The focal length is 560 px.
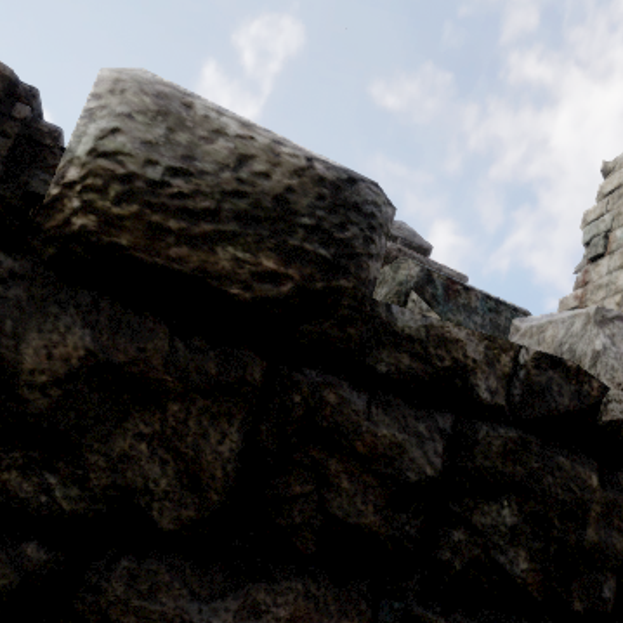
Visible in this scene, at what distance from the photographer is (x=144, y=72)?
4.07 feet

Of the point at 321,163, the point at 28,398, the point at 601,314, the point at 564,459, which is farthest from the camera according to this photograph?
the point at 601,314

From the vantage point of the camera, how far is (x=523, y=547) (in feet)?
4.37

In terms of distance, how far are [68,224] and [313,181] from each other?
49 cm

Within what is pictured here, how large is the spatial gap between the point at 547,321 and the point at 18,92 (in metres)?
10.7

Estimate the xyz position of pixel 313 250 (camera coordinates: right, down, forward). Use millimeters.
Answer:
(11, -124, 1239)

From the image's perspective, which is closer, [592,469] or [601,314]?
[592,469]

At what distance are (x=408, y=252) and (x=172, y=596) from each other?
9.83 feet

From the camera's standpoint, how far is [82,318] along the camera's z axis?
1.15m

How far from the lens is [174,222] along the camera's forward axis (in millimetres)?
1163

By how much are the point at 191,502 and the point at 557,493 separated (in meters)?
0.96

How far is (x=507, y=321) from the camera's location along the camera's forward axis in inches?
116

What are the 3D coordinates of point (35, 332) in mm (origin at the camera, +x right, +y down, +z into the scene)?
(-501, 49, 1121)

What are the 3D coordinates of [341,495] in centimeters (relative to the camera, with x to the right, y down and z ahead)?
(7, 42, 122)

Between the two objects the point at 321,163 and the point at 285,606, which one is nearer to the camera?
the point at 285,606

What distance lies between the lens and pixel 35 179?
10477 millimetres

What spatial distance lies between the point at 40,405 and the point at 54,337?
0.42 feet

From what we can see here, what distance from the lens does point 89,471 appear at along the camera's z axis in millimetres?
1090

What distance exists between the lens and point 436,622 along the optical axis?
1219 millimetres

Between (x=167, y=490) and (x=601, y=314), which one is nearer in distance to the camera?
(x=167, y=490)

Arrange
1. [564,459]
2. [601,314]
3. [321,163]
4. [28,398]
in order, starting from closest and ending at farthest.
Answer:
[28,398]
[321,163]
[564,459]
[601,314]

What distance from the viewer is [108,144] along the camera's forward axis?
3.81 ft

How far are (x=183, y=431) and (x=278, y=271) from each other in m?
0.38
